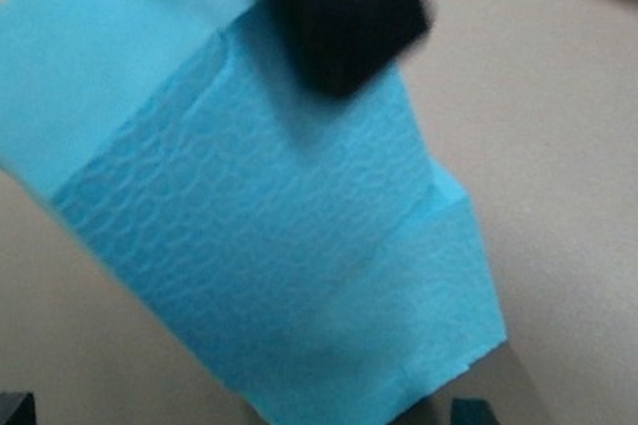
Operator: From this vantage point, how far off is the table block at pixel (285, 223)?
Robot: 129 millimetres
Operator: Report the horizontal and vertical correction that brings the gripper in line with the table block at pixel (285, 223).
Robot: Right: 9 millimetres / up: 51 millimetres
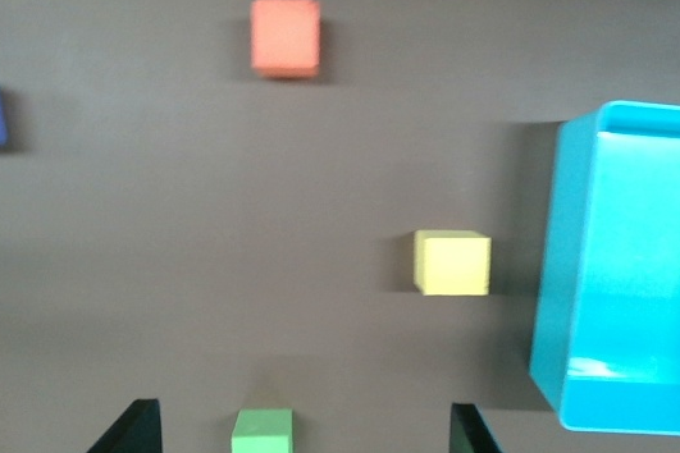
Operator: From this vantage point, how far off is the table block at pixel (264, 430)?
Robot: 537 millimetres
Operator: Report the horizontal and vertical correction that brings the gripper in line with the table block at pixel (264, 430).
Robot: Left: 71 millimetres / down: 197 millimetres
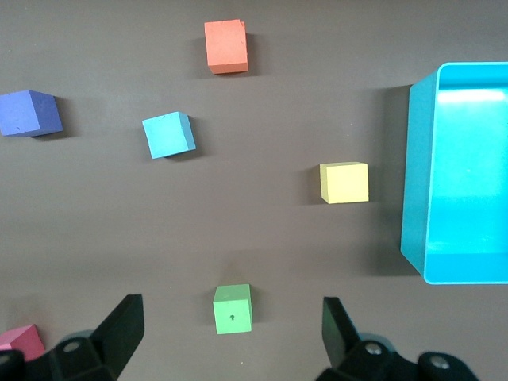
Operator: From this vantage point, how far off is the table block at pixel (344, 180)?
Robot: 478 millimetres
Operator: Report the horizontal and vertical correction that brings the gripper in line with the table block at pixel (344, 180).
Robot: Right: 152 millimetres / up: 40 millimetres
